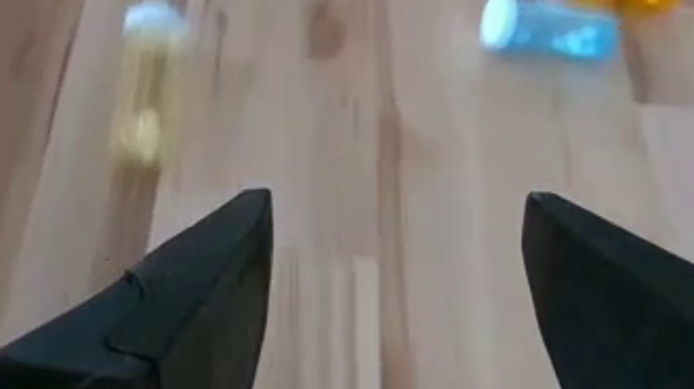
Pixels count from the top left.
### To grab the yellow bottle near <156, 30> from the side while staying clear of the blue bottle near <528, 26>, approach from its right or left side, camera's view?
left

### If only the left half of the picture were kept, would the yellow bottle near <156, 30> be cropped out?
no

